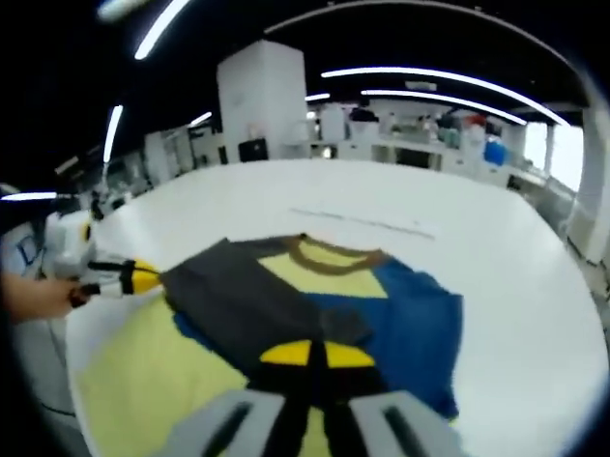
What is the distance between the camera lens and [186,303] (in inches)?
7.86

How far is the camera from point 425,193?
0.477m

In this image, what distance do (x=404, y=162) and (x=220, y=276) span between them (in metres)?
3.146

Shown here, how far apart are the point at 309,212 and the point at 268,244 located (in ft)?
0.458

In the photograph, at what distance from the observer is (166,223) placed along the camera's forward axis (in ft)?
1.629

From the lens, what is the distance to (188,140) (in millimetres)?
4800

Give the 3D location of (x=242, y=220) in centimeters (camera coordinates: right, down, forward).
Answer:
(-13.5, -1.8, 42.4)

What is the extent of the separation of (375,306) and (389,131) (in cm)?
533.4

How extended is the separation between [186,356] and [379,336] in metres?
0.188

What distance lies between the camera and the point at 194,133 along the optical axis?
15.974 feet

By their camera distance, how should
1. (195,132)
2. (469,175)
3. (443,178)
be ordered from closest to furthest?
1. (443,178)
2. (469,175)
3. (195,132)

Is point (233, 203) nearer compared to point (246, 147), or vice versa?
point (233, 203)

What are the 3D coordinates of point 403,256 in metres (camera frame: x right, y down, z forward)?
(0.137, 0.037, 0.257)

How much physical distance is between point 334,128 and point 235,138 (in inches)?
57.12

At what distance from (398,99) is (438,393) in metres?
6.928

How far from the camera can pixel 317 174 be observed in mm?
728

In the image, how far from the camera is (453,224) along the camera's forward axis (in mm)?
322

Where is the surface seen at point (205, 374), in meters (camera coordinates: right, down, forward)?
(-0.092, 0.127, 0.131)

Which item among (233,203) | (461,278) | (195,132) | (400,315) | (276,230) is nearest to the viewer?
(400,315)

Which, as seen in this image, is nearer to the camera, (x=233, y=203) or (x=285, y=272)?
(x=285, y=272)

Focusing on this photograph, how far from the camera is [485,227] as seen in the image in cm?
29.9

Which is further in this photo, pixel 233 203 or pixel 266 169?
pixel 266 169

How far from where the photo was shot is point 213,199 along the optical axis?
0.614 m
